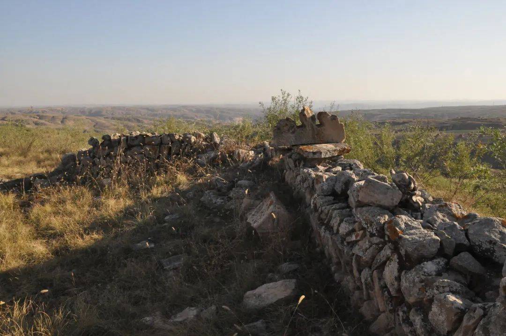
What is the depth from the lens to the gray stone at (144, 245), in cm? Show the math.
Edges: (132, 247), (154, 243)
Real size parallel to the image plane ≈ 36.7 cm
Apparent size = √((154 − 132)² + (247 − 243)²) = 22 px
Focal length ≈ 300 px
Depth = focal length × real size ÷ apparent size = 300 × 36.7 ÷ 22 = 500.5 cm
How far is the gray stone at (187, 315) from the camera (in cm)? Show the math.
Edges: (174, 322), (198, 307)
Real size parallel to the image plane ≈ 32.0 cm
Apparent size = √((198 − 174)² + (322 − 307)²) = 28 px
Depth = focal length × real size ÷ apparent size = 300 × 32.0 ÷ 28 = 342.9 cm
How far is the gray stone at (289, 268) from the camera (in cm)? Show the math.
Edges: (278, 270), (297, 263)
Real size parallel to the image plane ≈ 25.6 cm
Apparent size = √((297 − 278)² + (270 − 263)²) = 20 px
Depth = focal length × real size ÷ apparent size = 300 × 25.6 ÷ 20 = 384.0 cm
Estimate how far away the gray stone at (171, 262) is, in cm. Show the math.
Edges: (160, 263), (185, 257)
Real size parallel to the image plane ≈ 38.6 cm
Apparent size = √((185 − 160)² + (263 − 257)²) = 26 px
Depth = focal length × real size ÷ apparent size = 300 × 38.6 ÷ 26 = 445.4 cm
